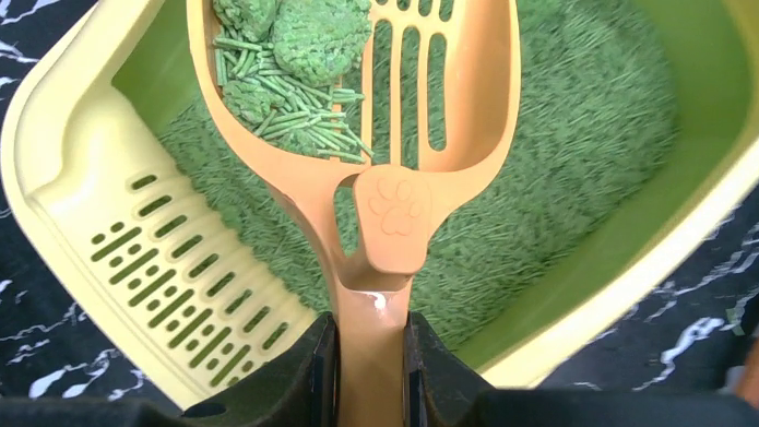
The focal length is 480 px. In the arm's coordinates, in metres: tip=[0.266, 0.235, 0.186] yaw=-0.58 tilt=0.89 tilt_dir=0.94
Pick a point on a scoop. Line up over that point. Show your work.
Scoop: pixel (406, 199)
Where the gripper would land: (371, 323)
Gap right in the image ≈ 0.008 m
Gap up in the image ≈ 0.034 m
Image right, in the arm's axes = (cos(yaw), sin(yaw)) = (cos(-0.58), sin(-0.58)) = (0.836, -0.548)
Image up, in the arm's axes = (-sin(yaw), cos(yaw)) = (0.548, 0.836)
Move = gap right · image right + gap up · image up = 0.008 · (0.836, -0.548) + 0.034 · (0.548, 0.836) = (0.025, 0.024) m
Target = tip + move = (0.266, 0.235) + (0.025, 0.024) = (0.291, 0.259) m
Length of the move = √(0.025² + 0.024²) = 0.035 m
Already lined up (within 0.02 m)? 0.035 ≥ 0.02, so no
